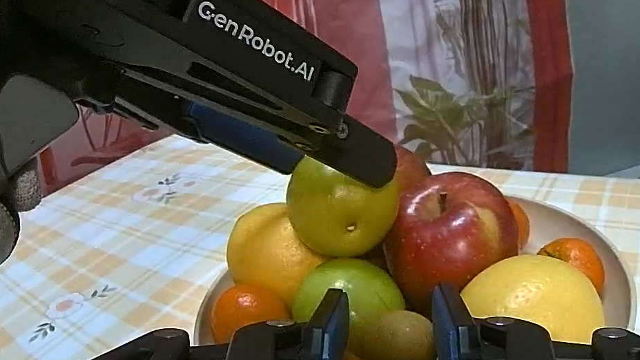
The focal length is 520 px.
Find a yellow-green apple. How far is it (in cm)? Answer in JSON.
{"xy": [340, 206], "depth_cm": 19.8}
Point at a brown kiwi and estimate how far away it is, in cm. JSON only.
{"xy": [398, 349], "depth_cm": 16.7}
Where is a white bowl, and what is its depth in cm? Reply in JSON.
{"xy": [618, 283], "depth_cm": 20.6}
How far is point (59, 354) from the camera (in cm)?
23.4
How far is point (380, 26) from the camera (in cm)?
75.8
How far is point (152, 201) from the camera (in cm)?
42.5
